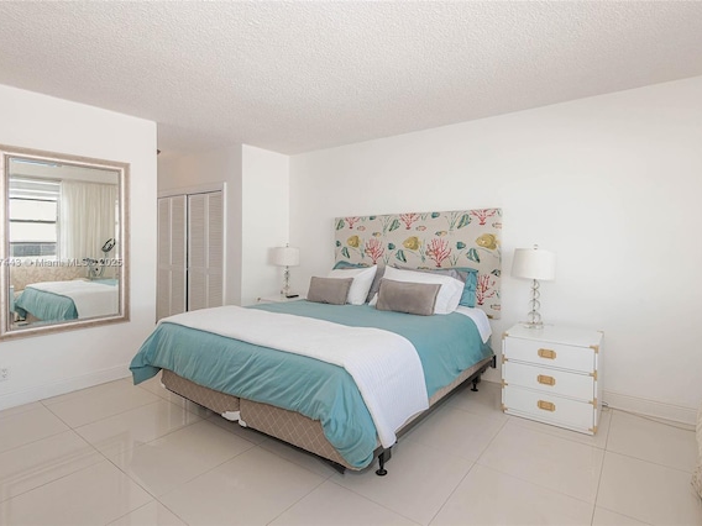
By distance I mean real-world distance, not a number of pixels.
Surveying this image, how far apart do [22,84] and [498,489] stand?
163 inches

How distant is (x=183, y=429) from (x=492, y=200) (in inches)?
121

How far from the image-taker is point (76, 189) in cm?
337

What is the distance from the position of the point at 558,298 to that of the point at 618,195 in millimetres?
904

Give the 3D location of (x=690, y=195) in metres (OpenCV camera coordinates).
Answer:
(2.36, -0.47, 2.68)

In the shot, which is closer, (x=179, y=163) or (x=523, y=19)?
(x=523, y=19)

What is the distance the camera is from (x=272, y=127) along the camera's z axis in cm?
393

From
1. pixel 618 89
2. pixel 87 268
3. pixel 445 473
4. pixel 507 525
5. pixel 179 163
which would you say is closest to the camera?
pixel 507 525

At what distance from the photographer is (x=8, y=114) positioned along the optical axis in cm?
300

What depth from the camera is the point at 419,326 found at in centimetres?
270

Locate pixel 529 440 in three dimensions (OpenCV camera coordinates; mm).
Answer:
(1161, 1151, 2521)

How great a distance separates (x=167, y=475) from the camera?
2140 millimetres

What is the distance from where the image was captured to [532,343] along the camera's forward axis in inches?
109

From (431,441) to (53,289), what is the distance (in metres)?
3.20

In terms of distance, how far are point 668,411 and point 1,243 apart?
503cm

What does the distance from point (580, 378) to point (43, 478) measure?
10.5 ft

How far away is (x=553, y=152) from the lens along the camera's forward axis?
3.21 metres

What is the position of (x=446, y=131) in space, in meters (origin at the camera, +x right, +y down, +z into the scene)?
(0.93, -1.28, 3.79)

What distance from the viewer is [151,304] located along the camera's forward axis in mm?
3903

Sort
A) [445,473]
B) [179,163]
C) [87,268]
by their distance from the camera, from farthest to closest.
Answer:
[179,163]
[87,268]
[445,473]

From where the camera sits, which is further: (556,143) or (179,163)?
(179,163)

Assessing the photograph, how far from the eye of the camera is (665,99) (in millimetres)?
2756

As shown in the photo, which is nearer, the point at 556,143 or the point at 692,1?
the point at 692,1
